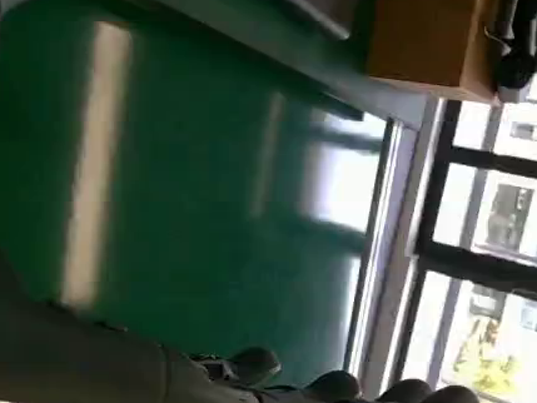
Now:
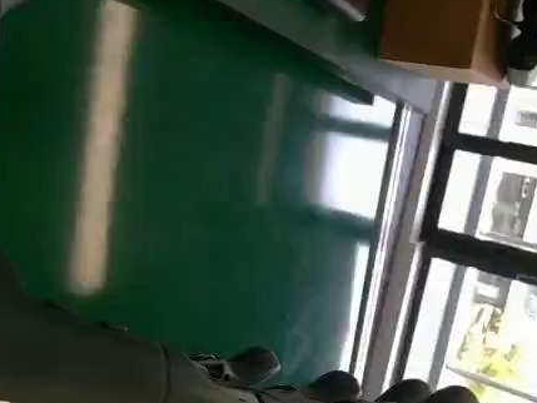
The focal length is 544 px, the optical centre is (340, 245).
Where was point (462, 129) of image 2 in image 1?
[457, 142]
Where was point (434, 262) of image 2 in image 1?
[430, 274]
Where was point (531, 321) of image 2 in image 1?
[527, 332]
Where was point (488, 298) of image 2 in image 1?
[484, 309]
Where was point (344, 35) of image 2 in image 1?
[331, 55]
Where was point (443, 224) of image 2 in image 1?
[438, 236]
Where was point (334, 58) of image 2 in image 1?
[321, 76]
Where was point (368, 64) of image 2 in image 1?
[356, 82]
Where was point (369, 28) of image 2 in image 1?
[357, 47]
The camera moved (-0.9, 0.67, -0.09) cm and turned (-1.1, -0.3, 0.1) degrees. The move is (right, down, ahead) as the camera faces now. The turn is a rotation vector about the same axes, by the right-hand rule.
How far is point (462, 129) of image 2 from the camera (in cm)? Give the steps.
In image 1: (457, 142)
Lens distortion: small
Without the rotation = (457, 142) rotated by (1.1, 0.3, -0.1) degrees = (460, 131)
Parallax in x = 460 - 462 = -2 px, too small to triangulate
Depth ≈ 307.2 cm
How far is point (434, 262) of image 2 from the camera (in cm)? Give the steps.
In image 1: (430, 274)
Lens distortion: small
Without the rotation = (430, 274) rotated by (1.1, 0.3, -0.1) degrees = (433, 263)
Parallax in x = 433 - 434 = -1 px, too small to triangulate
Depth ≈ 315.3 cm
